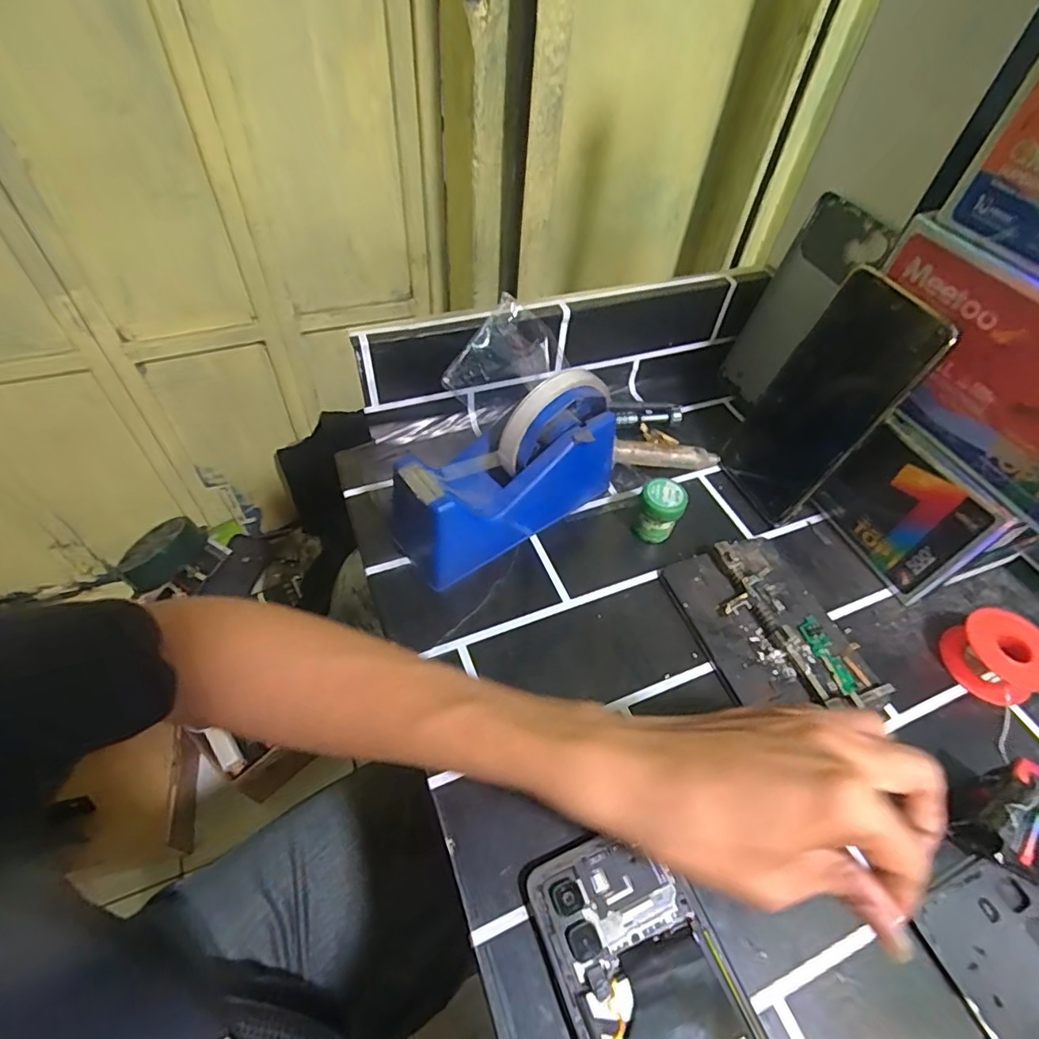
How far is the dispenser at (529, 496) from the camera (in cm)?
36.9
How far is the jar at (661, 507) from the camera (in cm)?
39.0
